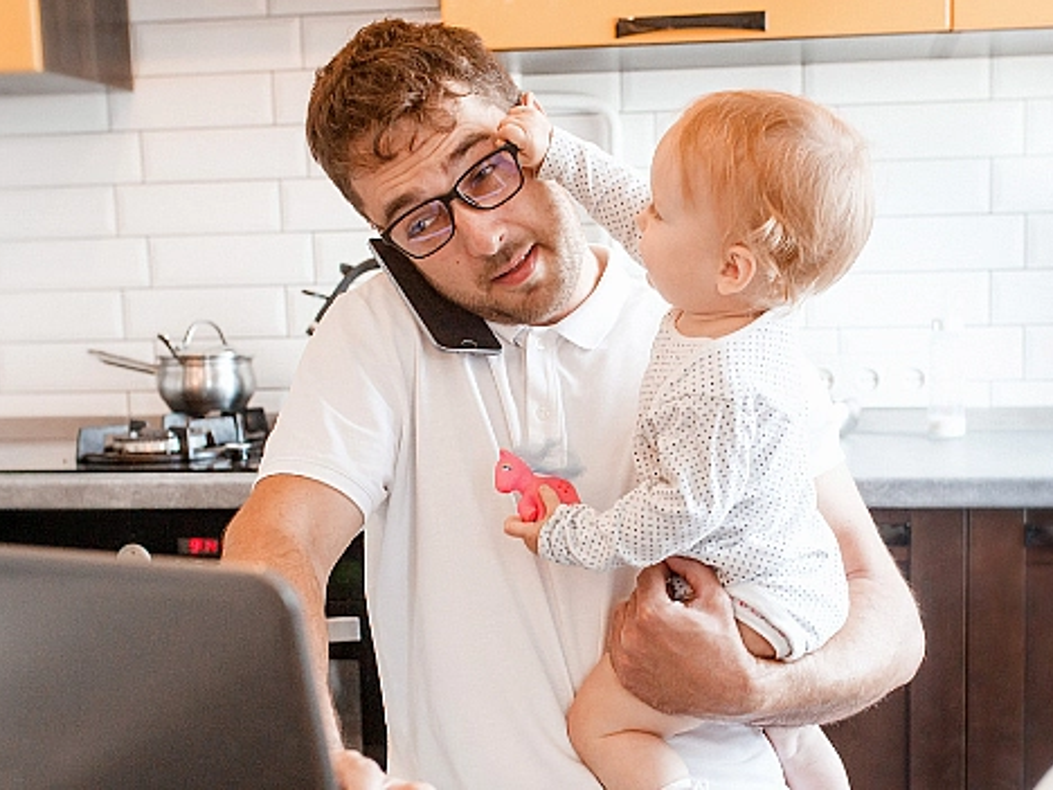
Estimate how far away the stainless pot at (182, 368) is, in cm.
238.7
